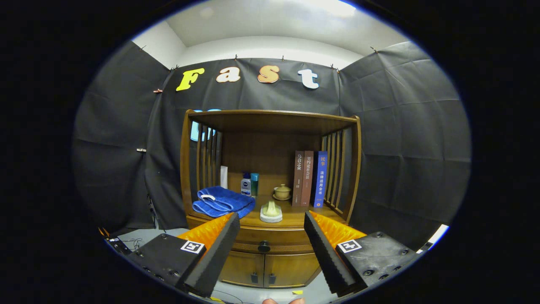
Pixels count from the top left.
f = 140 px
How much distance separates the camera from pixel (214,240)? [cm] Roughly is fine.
8 cm
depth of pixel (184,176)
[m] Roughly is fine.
0.38 m
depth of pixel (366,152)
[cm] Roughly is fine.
87 cm
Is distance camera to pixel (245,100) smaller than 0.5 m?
No
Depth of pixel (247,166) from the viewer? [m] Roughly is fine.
0.73 m
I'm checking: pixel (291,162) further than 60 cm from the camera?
Yes
